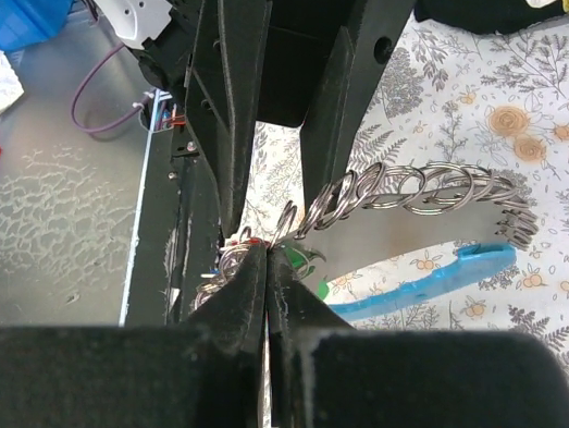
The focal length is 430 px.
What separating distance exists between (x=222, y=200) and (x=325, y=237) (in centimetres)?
4.2

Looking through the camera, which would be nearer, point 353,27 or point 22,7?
point 353,27

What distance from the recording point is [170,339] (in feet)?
0.112

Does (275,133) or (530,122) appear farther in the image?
(275,133)

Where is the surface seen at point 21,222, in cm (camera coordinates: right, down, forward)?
(-40.5, 1.4, 63.8)

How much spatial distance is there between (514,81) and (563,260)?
21.4 cm

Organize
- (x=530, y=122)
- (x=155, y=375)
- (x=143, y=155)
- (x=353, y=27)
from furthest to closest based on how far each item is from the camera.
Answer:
(x=143, y=155)
(x=530, y=122)
(x=353, y=27)
(x=155, y=375)

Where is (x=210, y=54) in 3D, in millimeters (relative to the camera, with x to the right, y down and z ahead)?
(-32, -69, 181)

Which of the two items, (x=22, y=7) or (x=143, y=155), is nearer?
(x=143, y=155)

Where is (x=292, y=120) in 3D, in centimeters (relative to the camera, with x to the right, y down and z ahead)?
(0.4, -4.8, 21.7)

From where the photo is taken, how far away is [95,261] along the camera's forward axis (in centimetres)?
56.5

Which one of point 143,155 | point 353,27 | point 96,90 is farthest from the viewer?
point 96,90

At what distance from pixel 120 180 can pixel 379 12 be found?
0.526 meters

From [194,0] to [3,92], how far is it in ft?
2.186

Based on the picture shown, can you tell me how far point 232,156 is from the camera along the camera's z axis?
154 mm

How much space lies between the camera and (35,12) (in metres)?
0.749

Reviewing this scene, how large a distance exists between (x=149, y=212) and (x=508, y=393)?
0.574m

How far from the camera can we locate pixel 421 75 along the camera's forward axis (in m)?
0.531

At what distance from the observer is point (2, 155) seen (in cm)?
71.5

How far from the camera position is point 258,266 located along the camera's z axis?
0.397 feet

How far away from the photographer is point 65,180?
0.643 meters

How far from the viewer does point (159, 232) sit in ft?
1.811

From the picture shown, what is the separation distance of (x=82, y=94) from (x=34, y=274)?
31.8 centimetres
